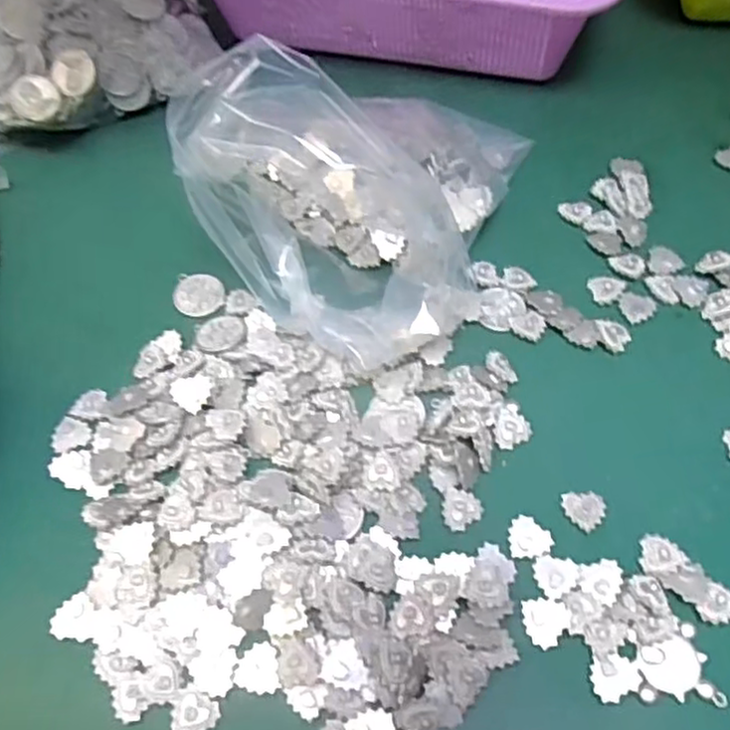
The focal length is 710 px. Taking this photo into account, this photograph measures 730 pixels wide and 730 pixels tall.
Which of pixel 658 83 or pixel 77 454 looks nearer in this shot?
pixel 77 454

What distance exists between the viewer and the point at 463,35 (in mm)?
500

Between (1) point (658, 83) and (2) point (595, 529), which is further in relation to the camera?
(1) point (658, 83)

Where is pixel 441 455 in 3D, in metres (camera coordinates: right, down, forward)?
(0.038, 0.045, 0.352)

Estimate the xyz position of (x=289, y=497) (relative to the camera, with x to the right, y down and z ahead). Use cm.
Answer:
(-3.5, 6.3, 33.5)

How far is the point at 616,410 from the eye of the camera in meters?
0.370

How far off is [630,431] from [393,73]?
1.043 feet

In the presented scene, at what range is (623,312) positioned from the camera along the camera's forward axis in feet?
1.308

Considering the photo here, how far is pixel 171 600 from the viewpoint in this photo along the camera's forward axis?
0.318 metres

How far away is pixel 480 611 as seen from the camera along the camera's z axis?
0.312 metres

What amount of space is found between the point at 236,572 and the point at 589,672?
0.523 feet

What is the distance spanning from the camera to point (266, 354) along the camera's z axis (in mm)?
386

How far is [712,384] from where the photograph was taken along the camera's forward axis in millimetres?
375

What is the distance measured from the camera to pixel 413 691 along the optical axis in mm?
291

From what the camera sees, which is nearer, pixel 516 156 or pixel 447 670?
pixel 447 670

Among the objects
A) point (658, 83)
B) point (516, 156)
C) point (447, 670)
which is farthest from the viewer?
point (658, 83)

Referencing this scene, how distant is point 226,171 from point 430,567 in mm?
214

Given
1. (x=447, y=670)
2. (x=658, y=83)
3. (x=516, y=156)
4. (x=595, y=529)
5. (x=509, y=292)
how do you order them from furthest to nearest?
(x=658, y=83)
(x=516, y=156)
(x=509, y=292)
(x=595, y=529)
(x=447, y=670)

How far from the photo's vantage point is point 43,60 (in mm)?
458

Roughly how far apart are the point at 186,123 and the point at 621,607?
0.291m

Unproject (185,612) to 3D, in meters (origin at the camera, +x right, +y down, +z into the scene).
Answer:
(-0.080, 0.110, 0.316)

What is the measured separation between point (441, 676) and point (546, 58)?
15.63 inches

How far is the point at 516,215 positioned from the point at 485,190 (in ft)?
0.092
